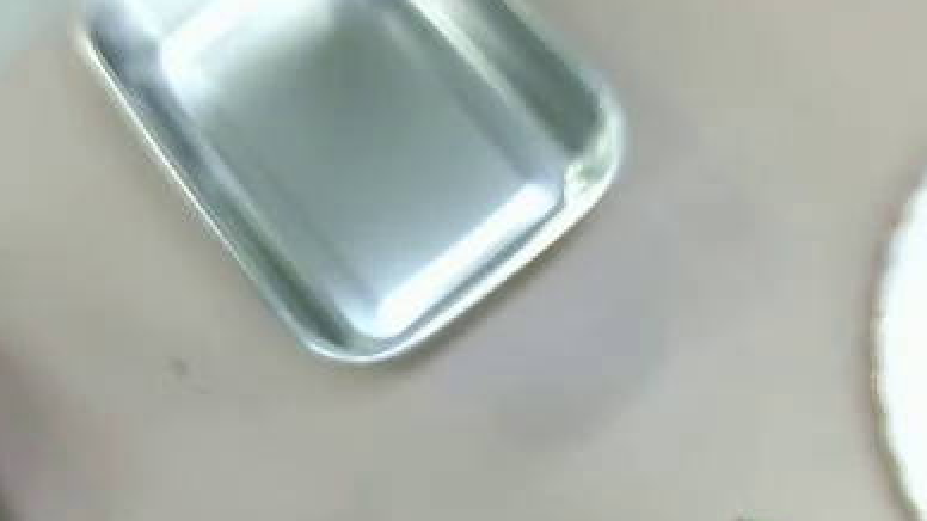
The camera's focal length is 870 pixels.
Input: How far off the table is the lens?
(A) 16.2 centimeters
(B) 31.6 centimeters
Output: B
